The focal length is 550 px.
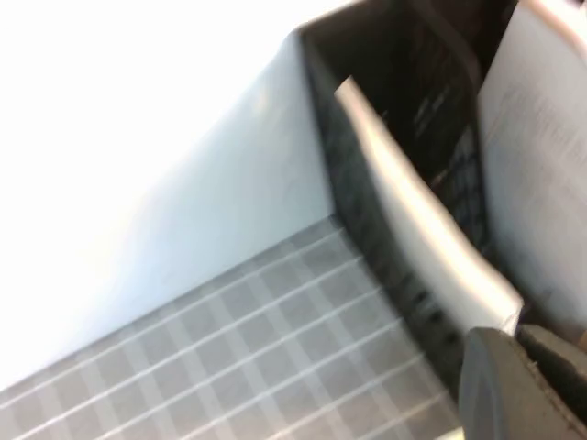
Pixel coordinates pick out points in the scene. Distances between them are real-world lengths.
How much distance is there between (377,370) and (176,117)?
32.0 centimetres

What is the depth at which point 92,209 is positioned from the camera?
473 mm

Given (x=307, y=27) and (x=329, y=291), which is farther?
(x=329, y=291)

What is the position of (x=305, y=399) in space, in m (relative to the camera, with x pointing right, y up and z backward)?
(0.016, -0.175, -0.564)

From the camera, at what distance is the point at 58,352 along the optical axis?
60.9cm

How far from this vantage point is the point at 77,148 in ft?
1.363

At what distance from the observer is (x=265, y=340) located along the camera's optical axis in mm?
600

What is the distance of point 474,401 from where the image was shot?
103 millimetres

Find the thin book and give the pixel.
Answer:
(413, 211)

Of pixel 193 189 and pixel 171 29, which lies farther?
pixel 193 189

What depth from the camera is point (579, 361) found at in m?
0.093

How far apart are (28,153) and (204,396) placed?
1.010 ft

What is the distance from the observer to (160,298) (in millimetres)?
623

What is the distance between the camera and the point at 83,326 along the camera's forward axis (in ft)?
1.952

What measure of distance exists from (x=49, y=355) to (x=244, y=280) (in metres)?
0.224

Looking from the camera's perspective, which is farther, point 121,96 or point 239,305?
point 239,305

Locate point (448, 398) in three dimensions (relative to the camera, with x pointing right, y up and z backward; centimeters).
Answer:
(15.3, -16.5, -53.8)

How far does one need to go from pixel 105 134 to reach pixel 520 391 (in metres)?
0.388
